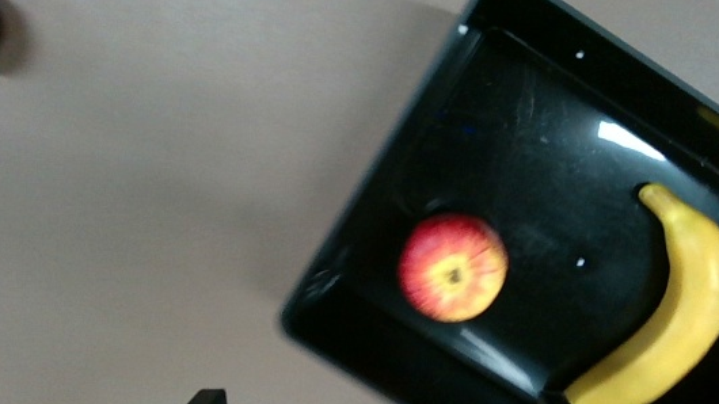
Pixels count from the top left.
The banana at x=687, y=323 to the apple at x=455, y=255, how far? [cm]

Around 16.4 centimetres

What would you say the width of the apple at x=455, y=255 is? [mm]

Around 66 millimetres

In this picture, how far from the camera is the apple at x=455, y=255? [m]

Around 0.331 metres

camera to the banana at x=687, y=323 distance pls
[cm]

Around 34.8 centimetres

